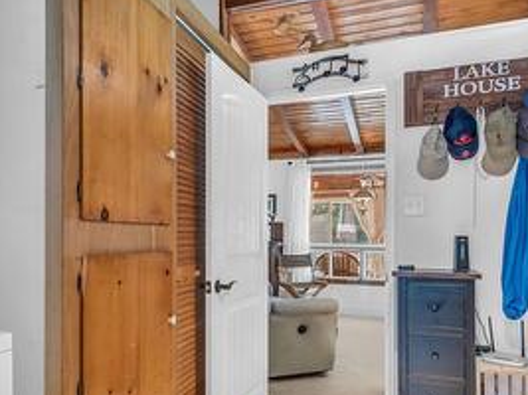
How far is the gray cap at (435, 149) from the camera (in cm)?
287.5
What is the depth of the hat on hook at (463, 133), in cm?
279.1
